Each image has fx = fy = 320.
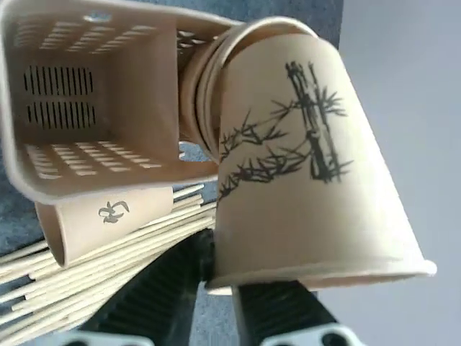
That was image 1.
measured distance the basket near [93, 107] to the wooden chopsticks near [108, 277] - 6 inches.
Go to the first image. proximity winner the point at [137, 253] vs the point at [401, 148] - The point at [137, 253].
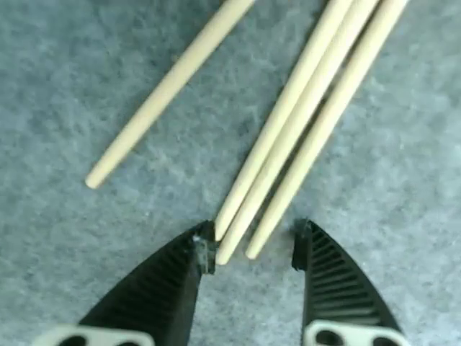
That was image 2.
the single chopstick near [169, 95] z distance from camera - 4 inches.
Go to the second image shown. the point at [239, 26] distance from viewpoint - 4 inches.
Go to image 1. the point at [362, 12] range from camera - 17 inches.
